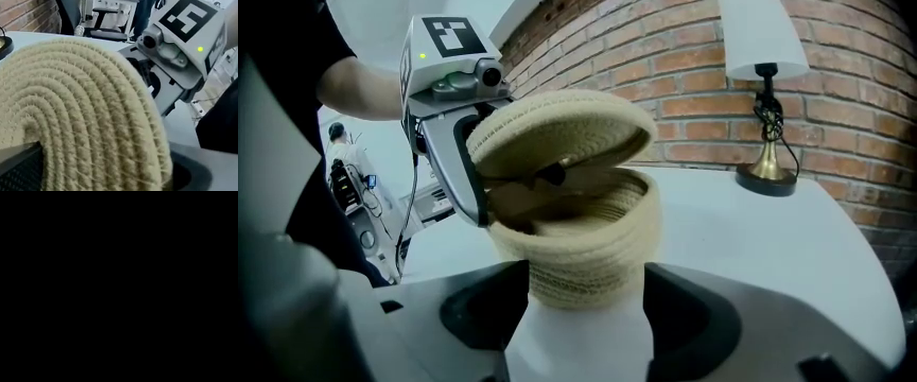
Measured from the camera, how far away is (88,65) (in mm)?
92

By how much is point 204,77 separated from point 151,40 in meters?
0.08

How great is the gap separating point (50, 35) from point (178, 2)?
16.16 inches

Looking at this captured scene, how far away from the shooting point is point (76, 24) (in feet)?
2.93

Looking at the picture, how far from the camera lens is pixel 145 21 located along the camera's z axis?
173.8cm

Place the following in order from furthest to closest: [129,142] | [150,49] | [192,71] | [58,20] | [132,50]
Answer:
[58,20]
[132,50]
[150,49]
[192,71]
[129,142]

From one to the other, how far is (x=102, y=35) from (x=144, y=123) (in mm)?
766

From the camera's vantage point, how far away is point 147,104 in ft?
0.28

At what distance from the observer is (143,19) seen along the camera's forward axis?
66.99 inches

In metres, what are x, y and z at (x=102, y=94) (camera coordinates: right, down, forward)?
(-0.011, -0.001, 0.088)

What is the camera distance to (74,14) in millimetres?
819

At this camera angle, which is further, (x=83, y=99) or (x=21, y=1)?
(x=21, y=1)

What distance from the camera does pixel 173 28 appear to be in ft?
0.46

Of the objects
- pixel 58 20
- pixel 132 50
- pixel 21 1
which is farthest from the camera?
pixel 58 20

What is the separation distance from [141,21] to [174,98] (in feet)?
6.32

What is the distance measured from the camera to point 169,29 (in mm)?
142

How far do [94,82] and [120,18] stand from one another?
111.97 inches

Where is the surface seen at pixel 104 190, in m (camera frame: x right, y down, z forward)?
(-0.007, 0.063, 0.078)

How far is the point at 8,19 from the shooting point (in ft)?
1.19

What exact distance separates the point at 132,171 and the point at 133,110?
0.123 ft

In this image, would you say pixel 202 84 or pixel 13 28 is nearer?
pixel 202 84

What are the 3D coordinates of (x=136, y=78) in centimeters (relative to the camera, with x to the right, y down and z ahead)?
(1.2, -1.1, 8.9)

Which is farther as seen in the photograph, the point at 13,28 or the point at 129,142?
the point at 13,28
